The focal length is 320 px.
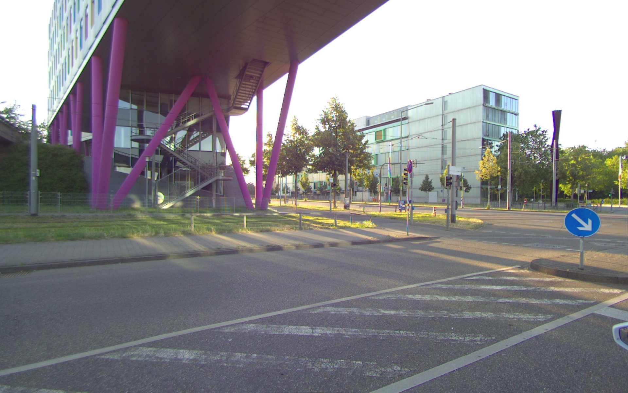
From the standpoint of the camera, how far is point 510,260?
26.5ft

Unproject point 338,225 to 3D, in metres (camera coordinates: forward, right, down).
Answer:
(15.97, 1.11, 1.25)

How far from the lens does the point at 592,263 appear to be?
22.8 ft

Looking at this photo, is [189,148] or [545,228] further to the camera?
[189,148]

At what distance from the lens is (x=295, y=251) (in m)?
9.40

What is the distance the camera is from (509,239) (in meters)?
12.7

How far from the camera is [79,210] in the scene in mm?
21613

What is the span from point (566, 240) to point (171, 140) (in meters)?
34.1

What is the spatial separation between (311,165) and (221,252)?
39686 mm

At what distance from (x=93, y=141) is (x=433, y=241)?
26.6 meters

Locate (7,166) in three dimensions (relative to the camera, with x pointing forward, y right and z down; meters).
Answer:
(27.98, -26.86, -2.66)

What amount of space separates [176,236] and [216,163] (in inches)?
846

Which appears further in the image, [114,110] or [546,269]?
[114,110]

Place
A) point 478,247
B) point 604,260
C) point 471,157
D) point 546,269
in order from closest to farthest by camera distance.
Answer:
point 546,269 < point 604,260 < point 478,247 < point 471,157

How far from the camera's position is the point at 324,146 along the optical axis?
142 ft

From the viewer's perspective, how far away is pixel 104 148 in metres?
23.0

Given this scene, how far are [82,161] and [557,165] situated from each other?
66627 mm

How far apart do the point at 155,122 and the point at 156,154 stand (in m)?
6.17

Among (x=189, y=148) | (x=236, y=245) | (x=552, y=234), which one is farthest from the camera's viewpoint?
(x=189, y=148)

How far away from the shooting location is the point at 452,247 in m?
10.5

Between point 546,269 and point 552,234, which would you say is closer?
point 546,269

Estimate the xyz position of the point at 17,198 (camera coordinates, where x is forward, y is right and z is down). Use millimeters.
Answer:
(25545, -23689, -55)

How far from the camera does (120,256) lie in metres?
7.95
